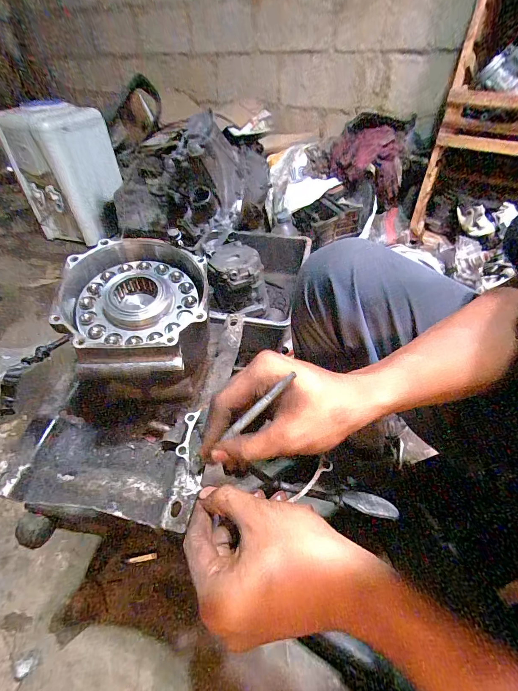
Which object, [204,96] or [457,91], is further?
[204,96]

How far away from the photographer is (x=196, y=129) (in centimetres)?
104.9

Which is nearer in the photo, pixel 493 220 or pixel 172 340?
pixel 172 340

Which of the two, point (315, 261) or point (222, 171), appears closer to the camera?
point (315, 261)

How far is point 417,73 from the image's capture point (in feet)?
4.132

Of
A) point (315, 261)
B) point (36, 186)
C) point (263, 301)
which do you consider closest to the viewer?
point (315, 261)

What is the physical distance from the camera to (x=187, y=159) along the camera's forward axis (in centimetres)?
107.0

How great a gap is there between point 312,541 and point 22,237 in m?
1.641

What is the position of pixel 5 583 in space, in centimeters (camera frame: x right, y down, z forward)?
(-42.9, 40.2, 54.0)

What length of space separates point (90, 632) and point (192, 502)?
47.3cm

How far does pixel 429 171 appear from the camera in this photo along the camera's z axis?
3.753ft

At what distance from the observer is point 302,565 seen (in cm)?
18.2

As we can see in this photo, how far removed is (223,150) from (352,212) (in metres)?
0.515

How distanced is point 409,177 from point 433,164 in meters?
0.107

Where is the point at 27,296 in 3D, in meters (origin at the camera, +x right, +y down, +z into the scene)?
(-0.814, -0.170, 1.127)

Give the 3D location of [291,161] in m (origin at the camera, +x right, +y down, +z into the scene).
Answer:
(0.131, -0.729, 1.270)

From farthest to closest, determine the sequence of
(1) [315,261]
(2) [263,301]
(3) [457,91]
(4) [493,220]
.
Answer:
1. (4) [493,220]
2. (3) [457,91]
3. (2) [263,301]
4. (1) [315,261]

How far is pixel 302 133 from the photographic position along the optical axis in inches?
57.62

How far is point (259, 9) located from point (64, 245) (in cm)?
120.6

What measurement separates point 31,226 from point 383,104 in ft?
5.090

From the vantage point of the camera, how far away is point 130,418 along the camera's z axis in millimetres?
316

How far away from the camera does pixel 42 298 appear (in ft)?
3.704

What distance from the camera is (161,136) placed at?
126.5cm
